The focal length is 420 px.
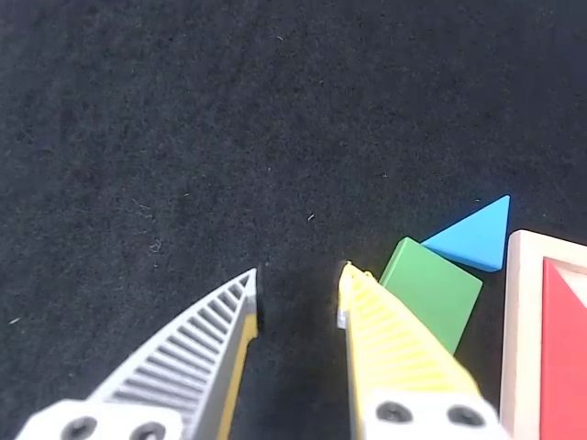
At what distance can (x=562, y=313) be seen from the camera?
6.44 inches

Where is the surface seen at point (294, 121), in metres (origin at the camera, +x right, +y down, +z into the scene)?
(0.005, -0.042, 0.187)

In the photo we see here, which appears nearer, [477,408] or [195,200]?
[477,408]

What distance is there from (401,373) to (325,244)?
0.084 meters

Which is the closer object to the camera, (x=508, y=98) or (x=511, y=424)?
(x=511, y=424)

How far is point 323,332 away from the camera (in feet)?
0.522

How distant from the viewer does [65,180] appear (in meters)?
0.166

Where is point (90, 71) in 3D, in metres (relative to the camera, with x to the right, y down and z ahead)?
(-0.084, -0.063, 0.183)

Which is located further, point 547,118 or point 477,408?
point 547,118

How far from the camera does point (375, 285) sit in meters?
0.125

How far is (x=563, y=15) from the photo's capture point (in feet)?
0.745

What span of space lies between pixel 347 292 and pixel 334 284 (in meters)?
0.039

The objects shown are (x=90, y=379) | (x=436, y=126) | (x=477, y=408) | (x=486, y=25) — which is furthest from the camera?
(x=486, y=25)

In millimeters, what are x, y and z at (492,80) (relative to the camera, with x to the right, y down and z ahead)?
(103, -66, 207)

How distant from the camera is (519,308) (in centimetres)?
16.3

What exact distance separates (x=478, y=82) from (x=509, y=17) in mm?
48

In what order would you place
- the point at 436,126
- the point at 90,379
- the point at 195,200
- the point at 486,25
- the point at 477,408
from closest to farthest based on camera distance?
the point at 477,408 < the point at 90,379 < the point at 195,200 < the point at 436,126 < the point at 486,25

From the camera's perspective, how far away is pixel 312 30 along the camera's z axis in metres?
0.204

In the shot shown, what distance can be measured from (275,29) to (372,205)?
0.321 ft

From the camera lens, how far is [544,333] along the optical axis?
160 millimetres

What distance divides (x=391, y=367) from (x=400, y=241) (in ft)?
0.291

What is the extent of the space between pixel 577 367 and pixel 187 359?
0.489ft

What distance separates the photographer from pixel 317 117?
189 millimetres
